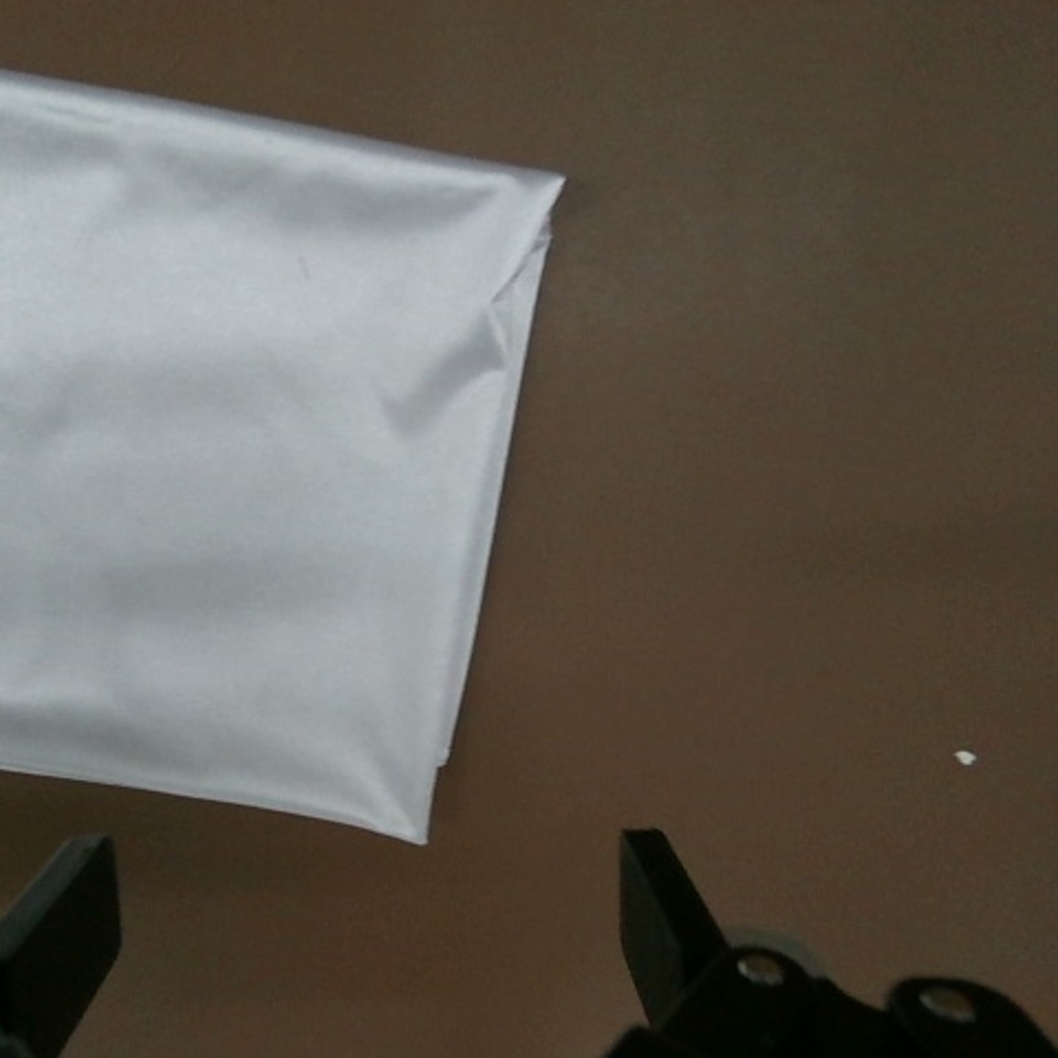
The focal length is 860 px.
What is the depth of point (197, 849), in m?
0.48
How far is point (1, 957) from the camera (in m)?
0.11
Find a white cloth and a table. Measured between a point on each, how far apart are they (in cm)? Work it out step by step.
White cloth: at (93, 441), depth ≈ 42.7 cm
Table: at (821, 441), depth ≈ 43.4 cm
Gap across the image ≈ 36.9 cm
Depth gap = 43.4 − 42.7 = 0.7 cm
Straight-line distance = √(gap across the image² + depth gap²) = √(36.9² + 0.7²) = 36.9 cm
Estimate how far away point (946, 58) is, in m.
0.39
